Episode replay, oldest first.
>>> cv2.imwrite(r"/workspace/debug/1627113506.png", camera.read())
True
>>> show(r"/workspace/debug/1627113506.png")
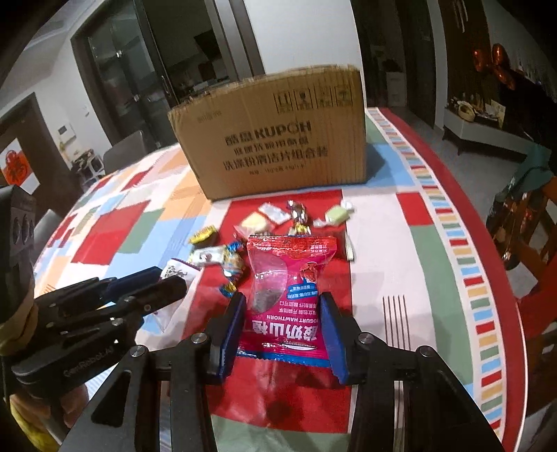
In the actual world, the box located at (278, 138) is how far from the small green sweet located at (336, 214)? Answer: 108 millimetres.
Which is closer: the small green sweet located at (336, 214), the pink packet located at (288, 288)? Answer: The pink packet.
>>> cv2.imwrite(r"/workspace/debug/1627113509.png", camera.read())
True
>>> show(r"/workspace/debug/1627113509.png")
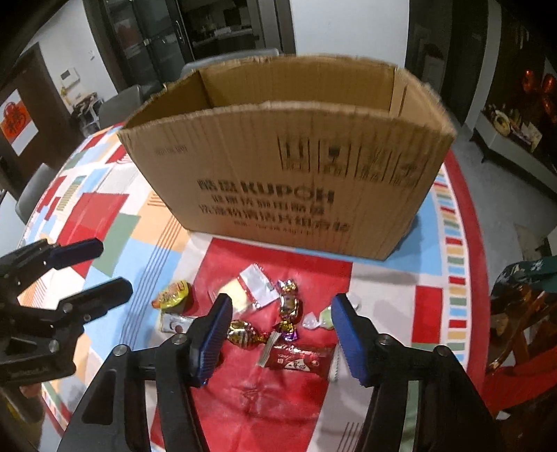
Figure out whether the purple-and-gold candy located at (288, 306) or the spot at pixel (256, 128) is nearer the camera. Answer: The spot at pixel (256, 128).
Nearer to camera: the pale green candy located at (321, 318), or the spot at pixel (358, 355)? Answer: The spot at pixel (358, 355).
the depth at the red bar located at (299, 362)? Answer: 156 millimetres.
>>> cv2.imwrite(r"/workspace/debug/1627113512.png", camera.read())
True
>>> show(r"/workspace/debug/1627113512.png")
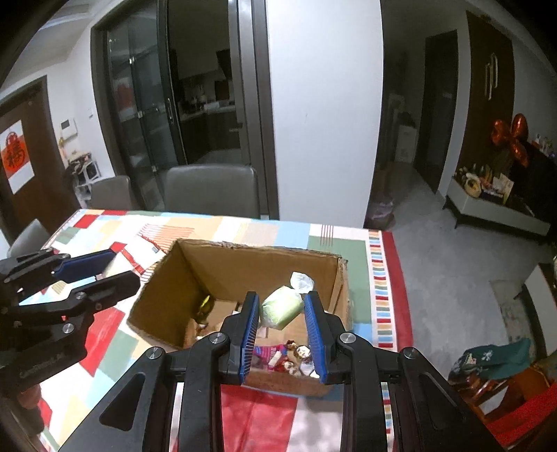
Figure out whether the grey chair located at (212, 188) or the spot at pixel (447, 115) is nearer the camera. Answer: The grey chair located at (212, 188).
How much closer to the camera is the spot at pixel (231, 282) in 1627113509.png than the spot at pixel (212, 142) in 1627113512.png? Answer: 2930 millimetres.
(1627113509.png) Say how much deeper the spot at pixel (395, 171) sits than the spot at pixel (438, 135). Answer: 29 millimetres.
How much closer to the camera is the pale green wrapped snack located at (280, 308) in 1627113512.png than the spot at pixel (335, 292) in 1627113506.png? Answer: 62 millimetres.
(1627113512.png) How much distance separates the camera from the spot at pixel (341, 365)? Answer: 68 millimetres.
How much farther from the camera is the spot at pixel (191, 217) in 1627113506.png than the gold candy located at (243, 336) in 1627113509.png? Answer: 133 millimetres.
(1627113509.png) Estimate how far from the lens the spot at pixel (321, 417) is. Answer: 140 millimetres.
